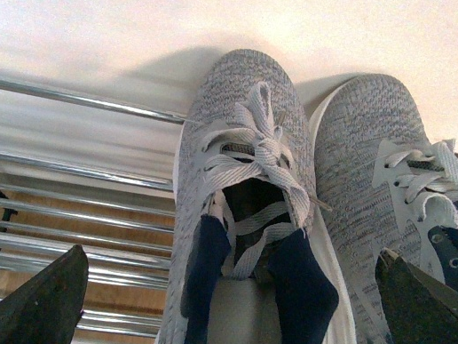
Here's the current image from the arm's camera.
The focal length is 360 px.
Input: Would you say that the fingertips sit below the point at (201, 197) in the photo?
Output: Yes.
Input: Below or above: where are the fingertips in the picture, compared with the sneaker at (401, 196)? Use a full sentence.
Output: The fingertips appear below the sneaker at (401, 196) in the picture.
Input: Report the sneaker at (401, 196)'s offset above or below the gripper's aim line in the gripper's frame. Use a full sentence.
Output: The gripper's vertical error to the sneaker at (401, 196), expressed in its own frame, is 3.6 centimetres down.
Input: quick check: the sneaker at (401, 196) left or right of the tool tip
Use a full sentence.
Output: Horizontally, the sneaker at (401, 196) is offset from the gripper to the right.
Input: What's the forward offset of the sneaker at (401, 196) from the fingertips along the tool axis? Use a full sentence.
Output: Projected onto the approach axis, the distance from the fingertips to the sneaker at (401, 196) comes to 9.1 centimetres.
